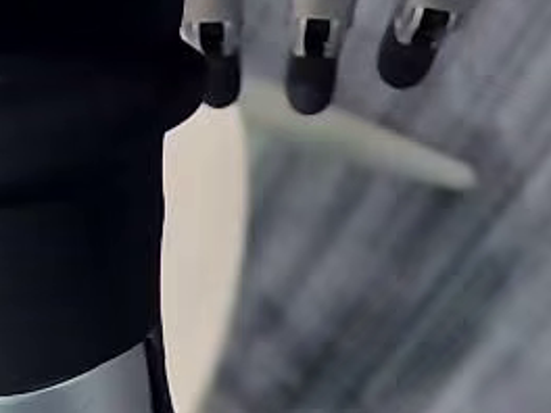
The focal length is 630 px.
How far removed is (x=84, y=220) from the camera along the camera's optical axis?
0.060 meters

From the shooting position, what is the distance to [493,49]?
0.646 m

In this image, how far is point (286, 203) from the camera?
74.8 centimetres

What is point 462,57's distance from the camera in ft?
2.170

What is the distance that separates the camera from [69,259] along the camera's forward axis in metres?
0.062

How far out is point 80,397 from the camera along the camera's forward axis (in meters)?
0.068

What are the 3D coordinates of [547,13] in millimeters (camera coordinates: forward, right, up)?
(622, 253, 178)

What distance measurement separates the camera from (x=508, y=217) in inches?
24.90

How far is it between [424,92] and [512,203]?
146 mm

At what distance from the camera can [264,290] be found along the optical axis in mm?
757

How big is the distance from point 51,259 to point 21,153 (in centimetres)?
1.4

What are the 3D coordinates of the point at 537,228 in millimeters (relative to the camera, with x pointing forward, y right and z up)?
(621, 251, -23)

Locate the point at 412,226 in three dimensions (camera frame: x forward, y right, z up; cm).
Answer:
(67.8, 14.5, -2.2)

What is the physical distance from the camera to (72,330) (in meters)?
0.065
